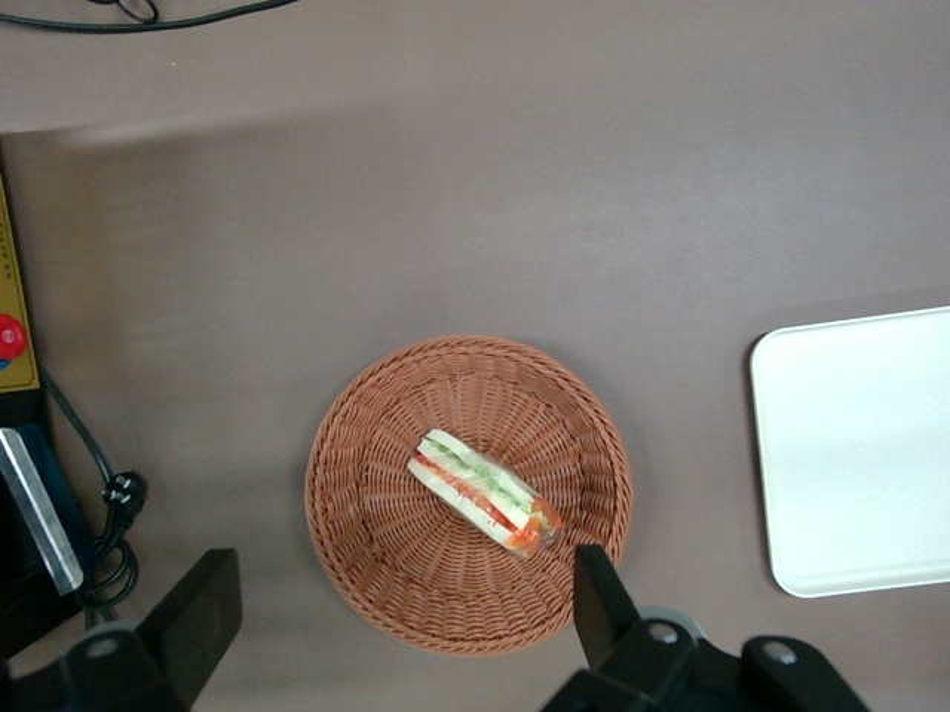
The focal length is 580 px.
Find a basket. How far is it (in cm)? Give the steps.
Location: (371, 571)
Edges: (366, 617), (566, 370)
Size in pixels = √((566 - 366)² + (617 - 370)²) = 318 px
Real size ≈ 28.9 cm
Depth = focal length × real size / size in pixels = 580 × 28.9 / 318 = 52.7 cm
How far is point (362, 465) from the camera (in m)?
0.563
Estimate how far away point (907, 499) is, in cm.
55.9
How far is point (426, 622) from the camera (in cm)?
53.8
